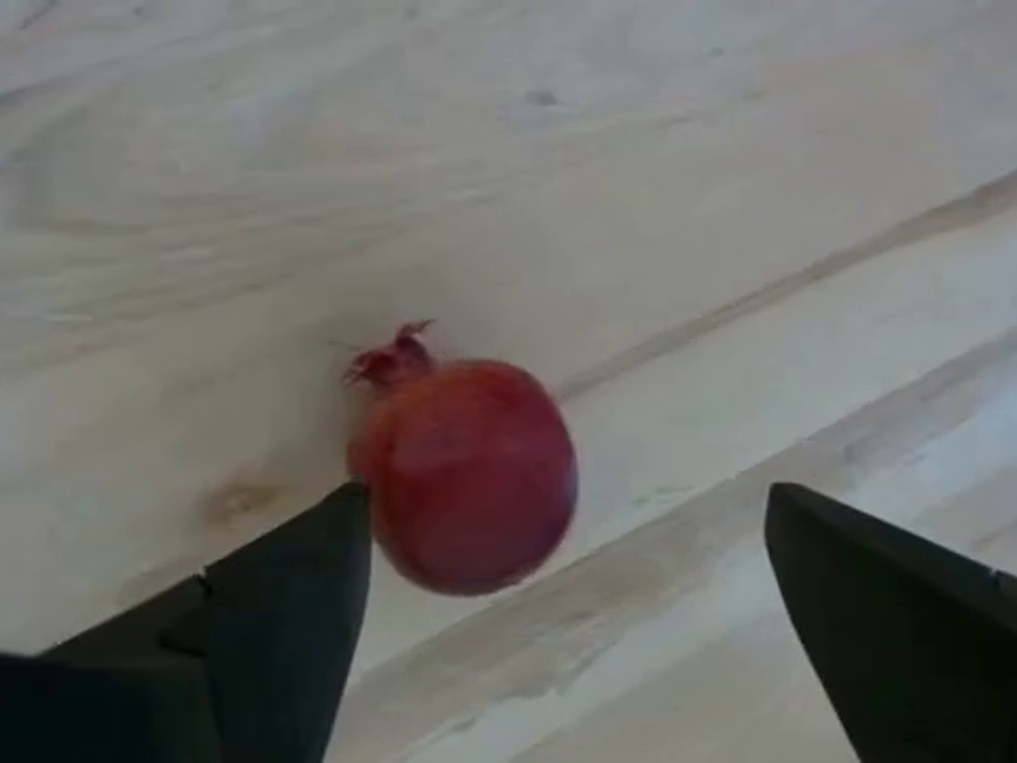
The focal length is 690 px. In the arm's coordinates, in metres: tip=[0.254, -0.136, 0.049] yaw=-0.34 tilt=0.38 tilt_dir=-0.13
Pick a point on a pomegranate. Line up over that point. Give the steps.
Pomegranate: at (462, 446)
Where the gripper would land: (523, 468)
Gap right in the image ≈ -0.011 m
Gap up in the image ≈ 0.006 m
Image right, in the arm's axes = (cos(yaw), sin(yaw)) = (cos(-0.34), sin(-0.34)) = (0.943, -0.333)
Image up, in the arm's axes = (-sin(yaw), cos(yaw)) = (0.333, 0.943)
Move = gap right · image right + gap up · image up = -0.011 · (0.943, -0.333) + 0.006 · (0.333, 0.943) = (-0.008, 0.009) m
Goal = tip + move = (0.254, -0.136) + (-0.008, 0.009) = (0.246, -0.127) m
Length of the move = √((-0.008)² + 0.009²) = 0.012 m
Lined up to begin with (within 0.02 m)? 0.012 < 0.02, so yes
